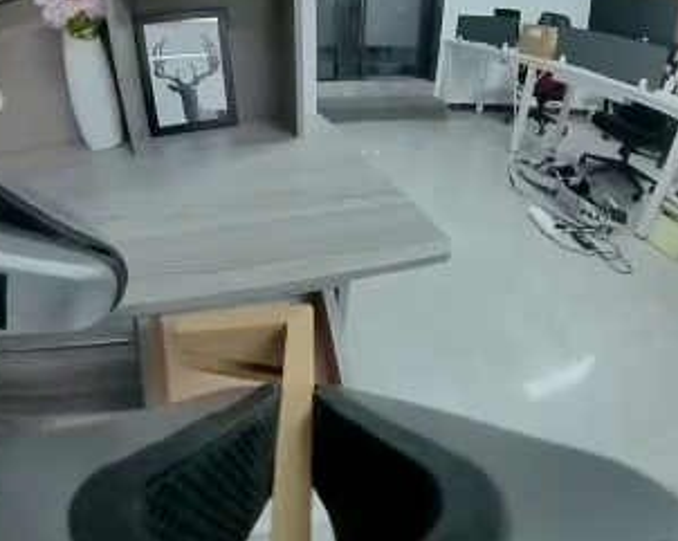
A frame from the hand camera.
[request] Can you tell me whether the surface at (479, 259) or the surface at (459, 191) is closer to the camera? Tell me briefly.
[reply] I'd say the surface at (479, 259).
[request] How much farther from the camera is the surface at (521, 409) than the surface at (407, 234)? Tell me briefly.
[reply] I'd say 63 centimetres.
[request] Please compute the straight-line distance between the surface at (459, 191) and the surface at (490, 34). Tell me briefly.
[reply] I get 165 centimetres.
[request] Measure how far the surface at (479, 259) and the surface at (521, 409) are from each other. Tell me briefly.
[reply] Best guess: 69 centimetres.
